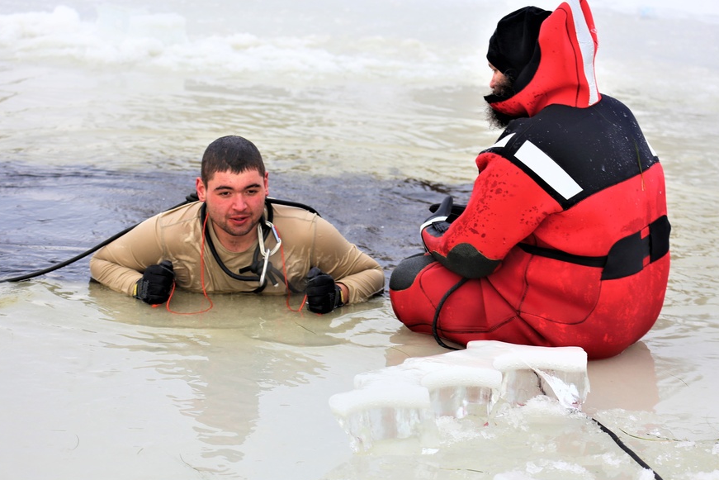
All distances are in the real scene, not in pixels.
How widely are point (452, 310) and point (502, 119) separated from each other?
966 millimetres

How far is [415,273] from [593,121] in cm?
113

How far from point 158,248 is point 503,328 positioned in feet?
6.05

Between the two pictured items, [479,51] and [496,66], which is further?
[479,51]

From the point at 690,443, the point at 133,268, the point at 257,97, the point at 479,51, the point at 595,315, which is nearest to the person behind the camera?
the point at 690,443

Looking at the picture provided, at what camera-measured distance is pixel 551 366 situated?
3181 mm

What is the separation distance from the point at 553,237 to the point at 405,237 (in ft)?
7.50

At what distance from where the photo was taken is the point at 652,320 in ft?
12.4

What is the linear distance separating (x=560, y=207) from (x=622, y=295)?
19.9 inches

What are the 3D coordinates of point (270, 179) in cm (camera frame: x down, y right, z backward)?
(-50, -74, -671)

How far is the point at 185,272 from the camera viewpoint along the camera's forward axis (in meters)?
4.32

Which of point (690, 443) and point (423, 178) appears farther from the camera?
point (423, 178)

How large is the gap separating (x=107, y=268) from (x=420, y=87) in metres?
7.98

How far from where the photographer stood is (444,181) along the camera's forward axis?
23.0 ft

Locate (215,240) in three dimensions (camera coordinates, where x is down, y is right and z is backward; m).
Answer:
(0.00, -0.76, -4.22)

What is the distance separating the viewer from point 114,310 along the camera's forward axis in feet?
13.5

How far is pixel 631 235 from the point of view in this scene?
3.48 metres

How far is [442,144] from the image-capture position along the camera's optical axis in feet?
27.3

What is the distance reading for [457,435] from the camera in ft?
9.69

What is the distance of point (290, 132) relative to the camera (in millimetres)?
8351

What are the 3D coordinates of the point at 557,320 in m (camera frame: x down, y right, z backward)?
(0.36, 0.88, -3.60)

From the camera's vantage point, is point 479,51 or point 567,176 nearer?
point 567,176

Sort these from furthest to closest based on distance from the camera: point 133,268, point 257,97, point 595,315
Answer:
point 257,97 > point 133,268 > point 595,315
